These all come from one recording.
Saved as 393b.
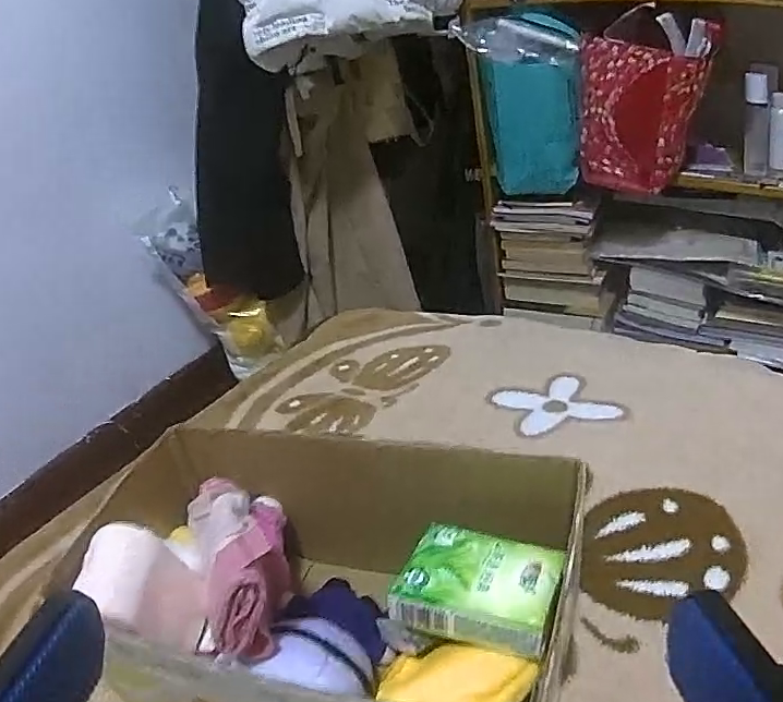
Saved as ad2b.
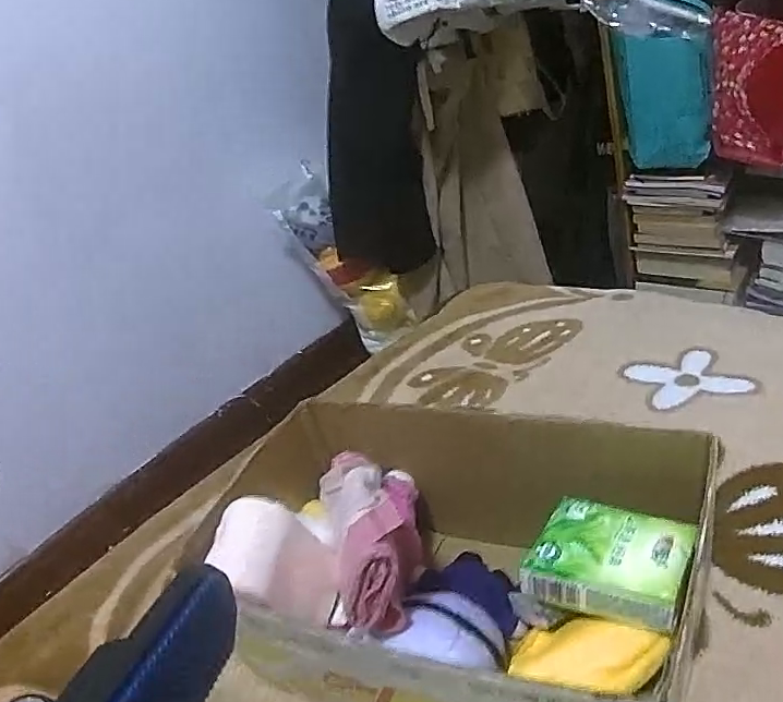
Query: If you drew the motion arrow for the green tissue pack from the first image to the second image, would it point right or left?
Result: Right
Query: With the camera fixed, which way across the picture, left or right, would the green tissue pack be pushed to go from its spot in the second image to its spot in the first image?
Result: Left
